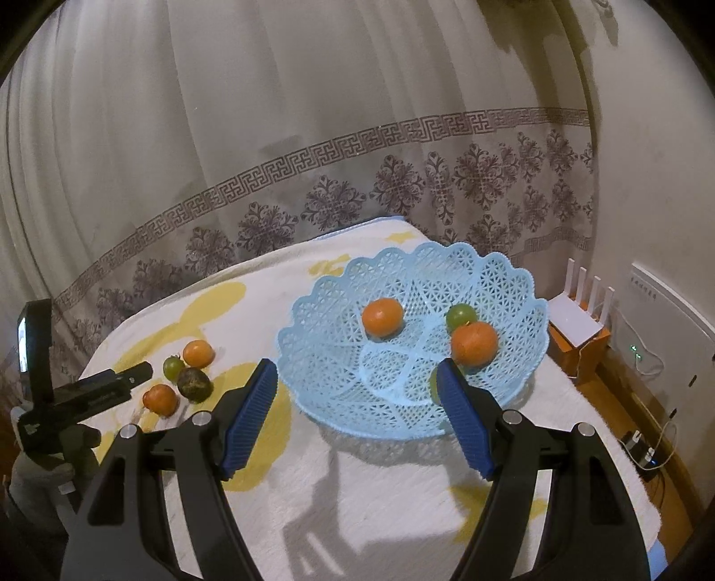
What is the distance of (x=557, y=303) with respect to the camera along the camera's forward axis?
2.515ft

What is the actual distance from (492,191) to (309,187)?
39.4 centimetres

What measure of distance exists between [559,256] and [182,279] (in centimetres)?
115.0

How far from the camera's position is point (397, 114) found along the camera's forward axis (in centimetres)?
48.7

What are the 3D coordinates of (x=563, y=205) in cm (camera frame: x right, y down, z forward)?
(67.1, -28.1, 66.5)

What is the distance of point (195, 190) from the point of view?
495mm

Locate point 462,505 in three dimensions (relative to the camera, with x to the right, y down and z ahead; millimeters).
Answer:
(65, 128, 119)

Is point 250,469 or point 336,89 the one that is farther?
point 336,89

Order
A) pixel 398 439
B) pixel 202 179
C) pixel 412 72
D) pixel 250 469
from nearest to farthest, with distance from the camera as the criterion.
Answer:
1. pixel 398 439
2. pixel 250 469
3. pixel 412 72
4. pixel 202 179

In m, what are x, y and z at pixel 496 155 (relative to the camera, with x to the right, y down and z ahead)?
(0.292, -0.283, 0.463)

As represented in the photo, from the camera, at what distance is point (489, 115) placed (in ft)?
1.37

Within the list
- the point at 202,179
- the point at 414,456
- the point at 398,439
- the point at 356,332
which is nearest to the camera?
the point at 398,439

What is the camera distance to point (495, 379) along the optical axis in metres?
0.17

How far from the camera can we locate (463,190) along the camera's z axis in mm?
546

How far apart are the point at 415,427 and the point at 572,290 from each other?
94.5 cm

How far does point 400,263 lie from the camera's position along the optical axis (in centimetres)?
29.6

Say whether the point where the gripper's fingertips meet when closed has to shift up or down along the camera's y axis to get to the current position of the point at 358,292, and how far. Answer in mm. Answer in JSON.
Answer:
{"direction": "up", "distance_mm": 37}

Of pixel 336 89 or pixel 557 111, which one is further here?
pixel 557 111

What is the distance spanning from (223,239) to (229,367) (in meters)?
0.37

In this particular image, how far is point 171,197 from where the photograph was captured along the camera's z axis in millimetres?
483

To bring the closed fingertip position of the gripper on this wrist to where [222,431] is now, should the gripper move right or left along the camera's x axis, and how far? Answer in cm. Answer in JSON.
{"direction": "left", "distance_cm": 4.2}

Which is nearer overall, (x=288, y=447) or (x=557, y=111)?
(x=288, y=447)

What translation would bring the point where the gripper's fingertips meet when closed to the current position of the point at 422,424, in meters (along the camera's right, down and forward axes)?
(0.043, 0.049, 0.031)

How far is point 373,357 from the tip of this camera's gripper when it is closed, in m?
0.12

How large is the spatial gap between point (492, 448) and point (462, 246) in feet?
0.76

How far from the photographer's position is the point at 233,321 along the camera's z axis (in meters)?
0.38

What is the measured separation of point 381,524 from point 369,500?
0.064 feet
